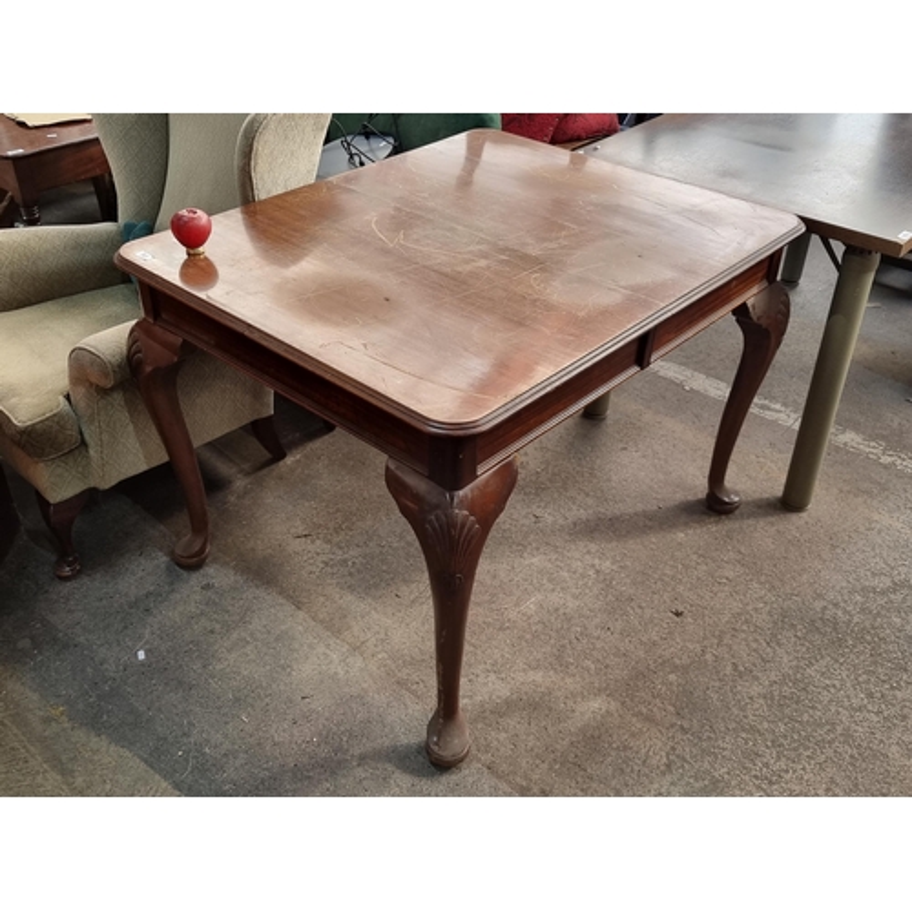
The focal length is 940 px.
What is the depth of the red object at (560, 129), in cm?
311.9
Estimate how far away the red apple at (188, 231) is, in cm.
166.3
